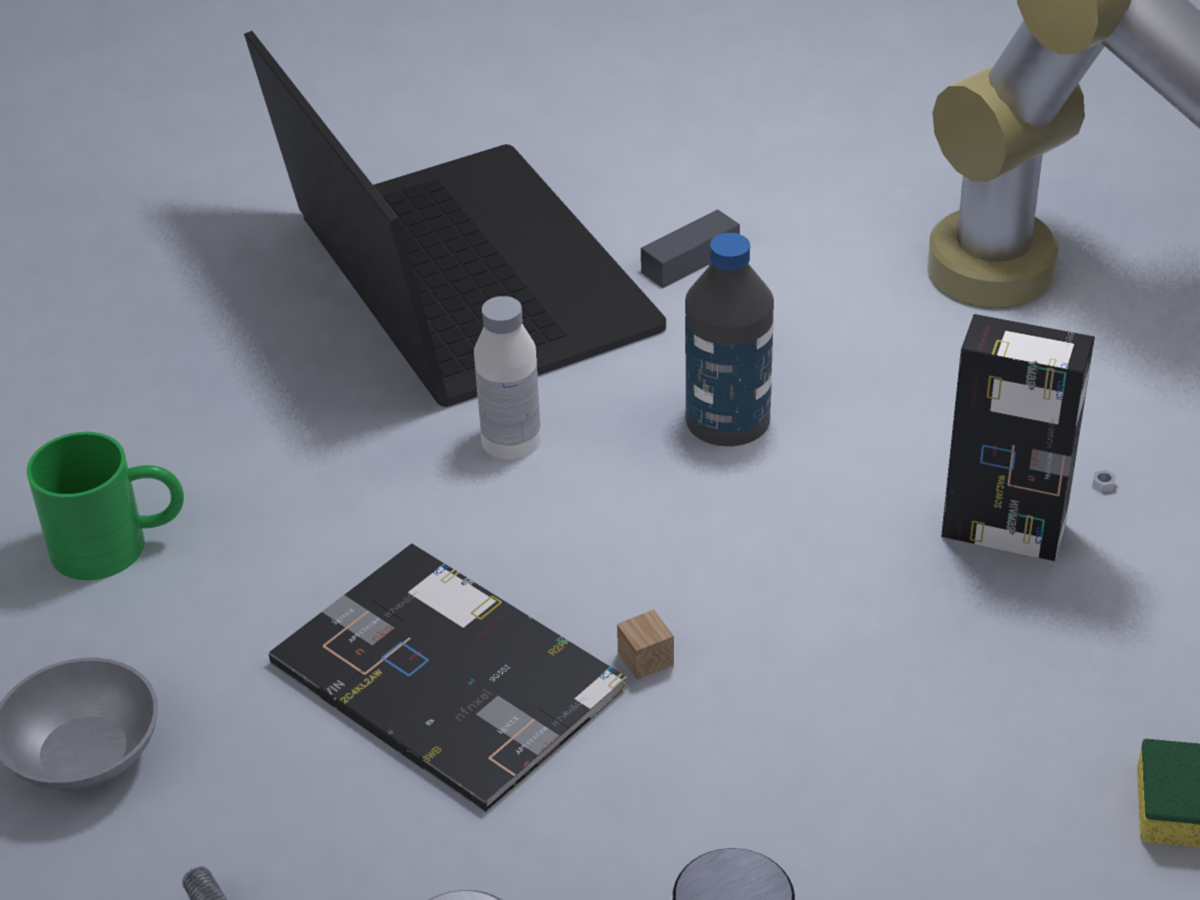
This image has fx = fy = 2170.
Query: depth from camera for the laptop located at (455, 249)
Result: ~1.91 m
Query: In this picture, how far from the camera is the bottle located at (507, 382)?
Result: ~1.66 m
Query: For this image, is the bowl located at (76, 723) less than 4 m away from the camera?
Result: yes
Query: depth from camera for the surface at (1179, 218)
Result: ~1.93 m
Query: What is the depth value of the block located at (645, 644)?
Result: ~1.52 m
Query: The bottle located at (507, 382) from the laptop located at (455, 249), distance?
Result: ~0.28 m
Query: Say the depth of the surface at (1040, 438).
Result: ~1.54 m
